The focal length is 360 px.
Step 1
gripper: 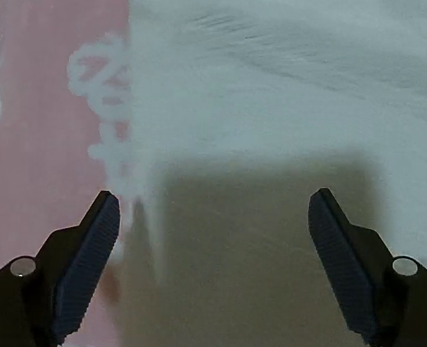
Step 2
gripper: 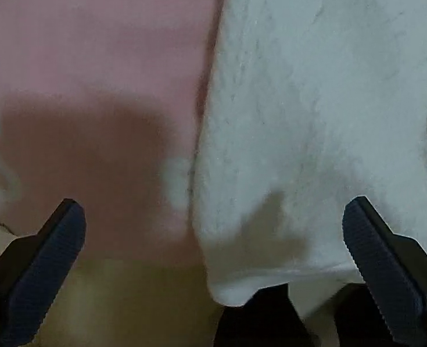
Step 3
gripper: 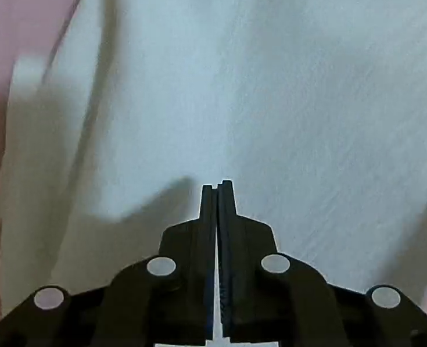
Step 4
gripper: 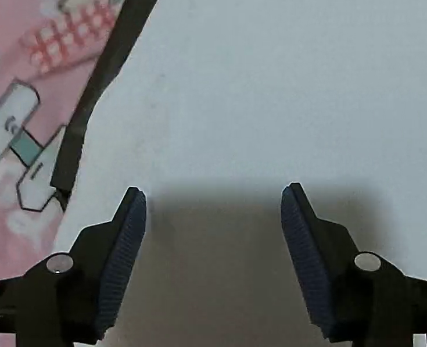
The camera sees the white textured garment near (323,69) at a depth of six inches.
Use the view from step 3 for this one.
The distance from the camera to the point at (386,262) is nine inches.
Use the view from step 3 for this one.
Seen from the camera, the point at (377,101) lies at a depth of seven inches.
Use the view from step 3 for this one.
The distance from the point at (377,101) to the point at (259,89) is three inches.
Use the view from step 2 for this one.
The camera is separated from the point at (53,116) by eight inches.
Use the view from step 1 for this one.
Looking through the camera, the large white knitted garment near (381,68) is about five inches away.
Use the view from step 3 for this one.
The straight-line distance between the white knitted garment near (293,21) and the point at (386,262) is seven inches.
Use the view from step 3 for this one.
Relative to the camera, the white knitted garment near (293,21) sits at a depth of six inches.
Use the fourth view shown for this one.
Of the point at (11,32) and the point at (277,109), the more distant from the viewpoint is the point at (11,32).
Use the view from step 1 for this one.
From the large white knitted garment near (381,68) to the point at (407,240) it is three inches.
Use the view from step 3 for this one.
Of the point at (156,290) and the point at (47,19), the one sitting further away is the point at (47,19).
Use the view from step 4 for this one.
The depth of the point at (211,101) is six inches.
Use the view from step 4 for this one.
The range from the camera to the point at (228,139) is six inches.
